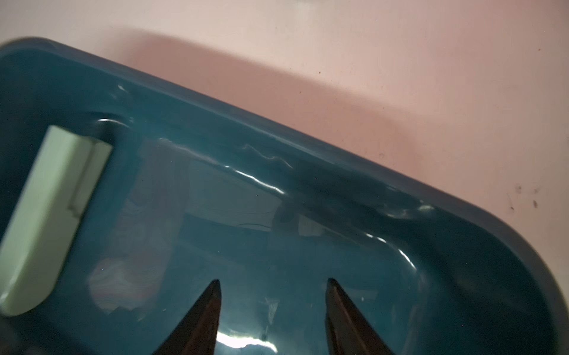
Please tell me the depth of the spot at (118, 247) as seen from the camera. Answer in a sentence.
Relative to the camera, the spot at (118, 247) sits at a depth of 16.9 centimetres.

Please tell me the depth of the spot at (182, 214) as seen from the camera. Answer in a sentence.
Relative to the camera, the spot at (182, 214) sits at a depth of 16.8 centimetres.

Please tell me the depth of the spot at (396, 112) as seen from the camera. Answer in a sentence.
Relative to the camera, the spot at (396, 112) sits at a depth of 16.4 centimetres.

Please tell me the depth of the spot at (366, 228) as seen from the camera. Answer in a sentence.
Relative to the camera, the spot at (366, 228) sits at a depth of 15.6 centimetres.

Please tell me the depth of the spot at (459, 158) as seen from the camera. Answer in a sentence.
Relative to the camera, the spot at (459, 158) sits at a depth of 15.5 centimetres.

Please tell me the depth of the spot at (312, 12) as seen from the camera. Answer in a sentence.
Relative to the camera, the spot at (312, 12) sits at a depth of 18.4 centimetres.

